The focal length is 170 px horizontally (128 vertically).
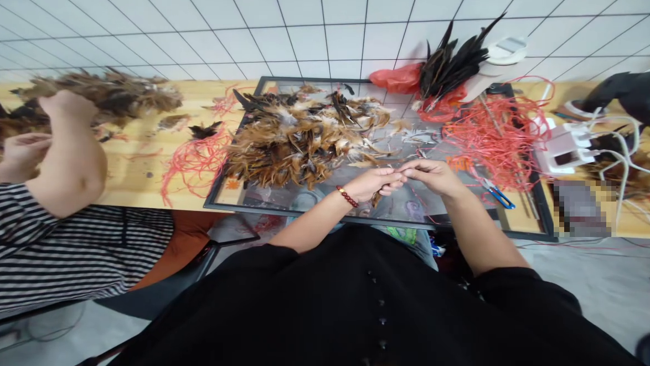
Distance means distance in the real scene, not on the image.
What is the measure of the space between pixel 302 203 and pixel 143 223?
0.576 metres

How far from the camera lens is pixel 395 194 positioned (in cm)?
56.2

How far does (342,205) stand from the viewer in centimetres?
32.5

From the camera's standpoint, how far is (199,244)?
770 millimetres

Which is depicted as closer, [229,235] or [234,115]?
[234,115]

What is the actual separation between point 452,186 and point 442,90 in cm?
35.7

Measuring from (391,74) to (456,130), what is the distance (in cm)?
27.9

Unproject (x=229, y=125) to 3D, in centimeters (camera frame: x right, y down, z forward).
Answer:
(-28.8, -23.3, 54.8)

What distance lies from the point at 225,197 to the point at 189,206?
0.306 feet

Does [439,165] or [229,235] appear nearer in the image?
[439,165]

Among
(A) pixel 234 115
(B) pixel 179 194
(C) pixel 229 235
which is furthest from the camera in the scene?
(C) pixel 229 235

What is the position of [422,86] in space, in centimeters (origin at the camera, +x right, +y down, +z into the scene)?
(25.8, -33.7, 44.2)

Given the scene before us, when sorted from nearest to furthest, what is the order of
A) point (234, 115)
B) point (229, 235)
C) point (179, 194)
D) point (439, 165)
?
point (439, 165) → point (179, 194) → point (234, 115) → point (229, 235)

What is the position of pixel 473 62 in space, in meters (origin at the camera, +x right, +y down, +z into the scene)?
(0.335, -0.358, 0.366)

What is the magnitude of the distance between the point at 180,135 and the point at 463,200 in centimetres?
79.0

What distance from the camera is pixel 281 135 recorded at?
16.90 inches

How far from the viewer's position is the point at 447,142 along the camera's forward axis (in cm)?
44.9

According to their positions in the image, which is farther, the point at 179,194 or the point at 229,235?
the point at 229,235

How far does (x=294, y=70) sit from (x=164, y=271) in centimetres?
103.9

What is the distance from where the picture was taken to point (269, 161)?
43.0 centimetres

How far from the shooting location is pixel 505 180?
1.310 feet

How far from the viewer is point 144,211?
707 mm

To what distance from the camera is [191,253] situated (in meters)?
0.760
